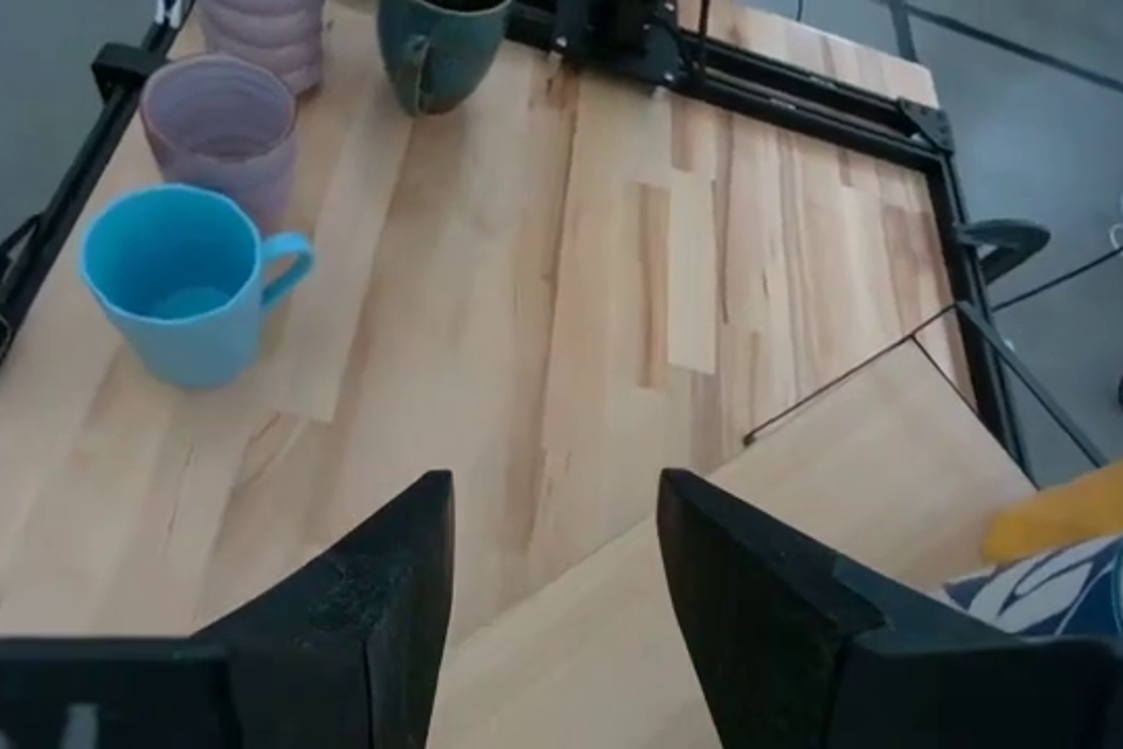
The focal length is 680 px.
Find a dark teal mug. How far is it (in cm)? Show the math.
Location: (444, 34)
Edge pixels: (383, 58), (491, 58)
Size in the image = 491 - 383 = 108 px
True size ~ 8.1 cm
Distance from the camera = focal length * true size / size in the image = 680 * 8.1 / 108 = 51.0 cm
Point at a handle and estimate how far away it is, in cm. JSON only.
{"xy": [285, 246], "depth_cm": 38.3}
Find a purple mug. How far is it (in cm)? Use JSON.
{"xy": [217, 102], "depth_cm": 41.9}
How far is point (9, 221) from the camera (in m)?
1.325
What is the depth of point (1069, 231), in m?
2.323
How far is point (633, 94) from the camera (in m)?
0.646
